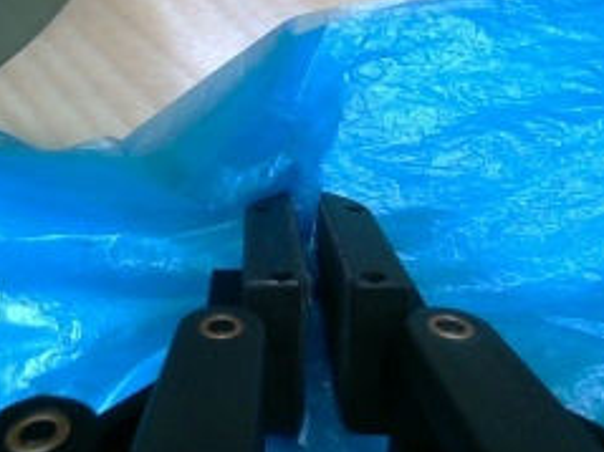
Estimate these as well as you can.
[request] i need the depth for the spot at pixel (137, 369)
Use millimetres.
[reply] 87 millimetres
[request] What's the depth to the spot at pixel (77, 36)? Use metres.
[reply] 0.128 metres
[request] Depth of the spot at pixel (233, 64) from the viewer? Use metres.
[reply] 0.127 metres
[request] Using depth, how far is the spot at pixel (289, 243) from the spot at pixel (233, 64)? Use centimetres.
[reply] 6.1 centimetres
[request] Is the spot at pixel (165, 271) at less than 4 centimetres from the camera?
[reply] no
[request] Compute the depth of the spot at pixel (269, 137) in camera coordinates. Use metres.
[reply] 0.102 metres
